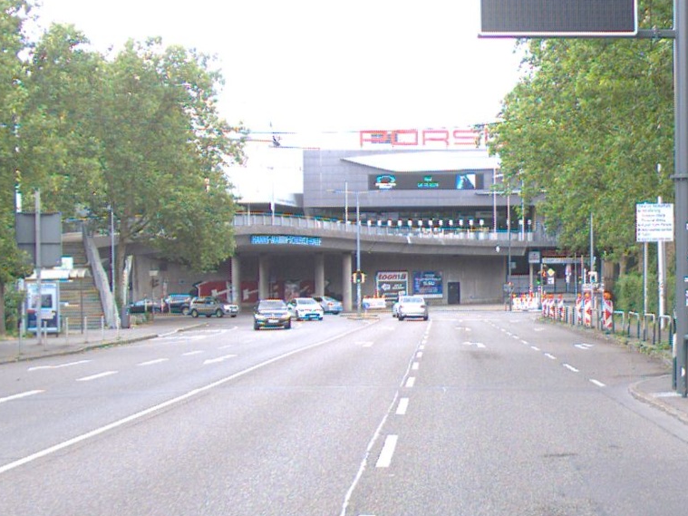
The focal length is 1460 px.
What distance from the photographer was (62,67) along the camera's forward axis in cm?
7988

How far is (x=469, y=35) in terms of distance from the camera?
2182 centimetres

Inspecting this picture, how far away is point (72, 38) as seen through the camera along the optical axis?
79021 mm

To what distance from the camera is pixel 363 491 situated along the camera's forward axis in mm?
11759

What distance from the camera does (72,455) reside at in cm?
1515

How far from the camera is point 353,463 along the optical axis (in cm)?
1371
